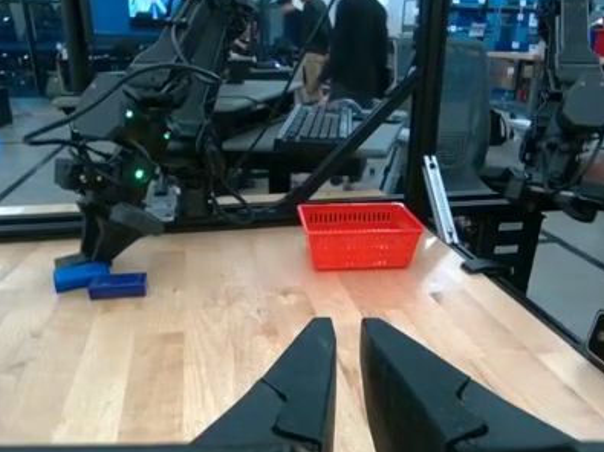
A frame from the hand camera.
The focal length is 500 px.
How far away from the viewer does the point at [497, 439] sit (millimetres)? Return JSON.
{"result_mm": 57}
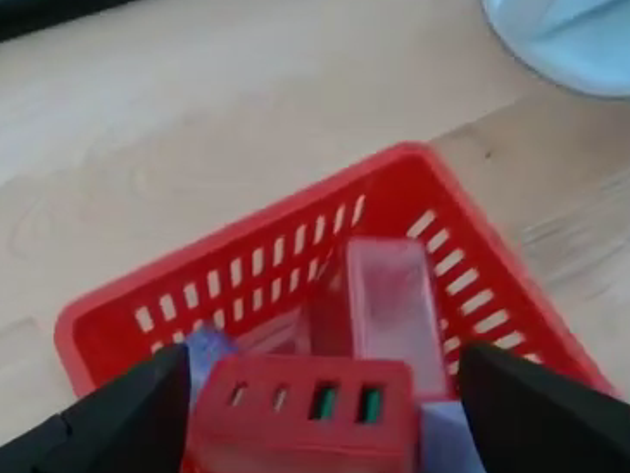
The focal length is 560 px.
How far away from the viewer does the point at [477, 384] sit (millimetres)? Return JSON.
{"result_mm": 100}
